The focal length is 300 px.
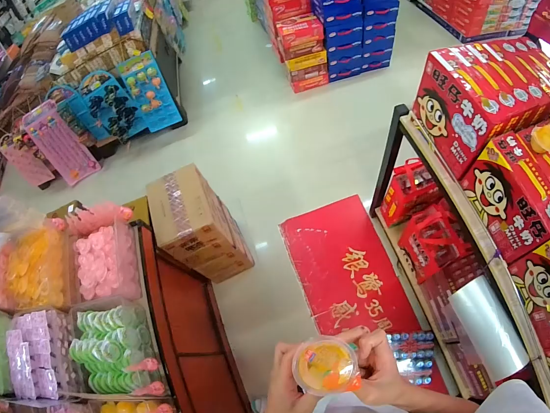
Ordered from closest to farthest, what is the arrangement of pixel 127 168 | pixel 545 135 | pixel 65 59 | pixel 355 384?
pixel 355 384
pixel 545 135
pixel 65 59
pixel 127 168

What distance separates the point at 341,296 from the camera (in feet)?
4.83

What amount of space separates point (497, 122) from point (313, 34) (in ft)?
4.87

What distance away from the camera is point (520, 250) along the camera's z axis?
561 mm

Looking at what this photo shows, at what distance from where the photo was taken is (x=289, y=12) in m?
1.72

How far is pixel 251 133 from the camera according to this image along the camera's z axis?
1902 millimetres

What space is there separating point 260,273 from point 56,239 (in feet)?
3.40

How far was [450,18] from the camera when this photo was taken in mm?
2107

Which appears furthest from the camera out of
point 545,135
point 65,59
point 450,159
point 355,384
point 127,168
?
point 127,168

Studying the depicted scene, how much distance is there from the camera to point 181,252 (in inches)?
46.15

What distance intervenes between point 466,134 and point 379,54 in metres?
1.63

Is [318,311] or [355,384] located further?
[318,311]

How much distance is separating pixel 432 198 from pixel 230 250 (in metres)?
0.90

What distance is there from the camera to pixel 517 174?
512 millimetres

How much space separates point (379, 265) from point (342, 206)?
1.286 ft

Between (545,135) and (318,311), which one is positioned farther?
(318,311)

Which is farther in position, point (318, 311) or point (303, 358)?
point (318, 311)

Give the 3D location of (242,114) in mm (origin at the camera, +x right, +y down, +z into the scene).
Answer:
(-231, -626, 2005)

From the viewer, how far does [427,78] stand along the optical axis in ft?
2.26

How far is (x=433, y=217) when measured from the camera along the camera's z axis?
3.485 ft

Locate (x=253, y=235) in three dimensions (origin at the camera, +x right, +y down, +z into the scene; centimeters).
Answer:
(-12.5, 16.8, 172.4)

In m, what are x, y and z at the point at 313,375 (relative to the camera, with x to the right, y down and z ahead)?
(0.038, 0.187, 0.295)

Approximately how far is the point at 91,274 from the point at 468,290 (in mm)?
1111
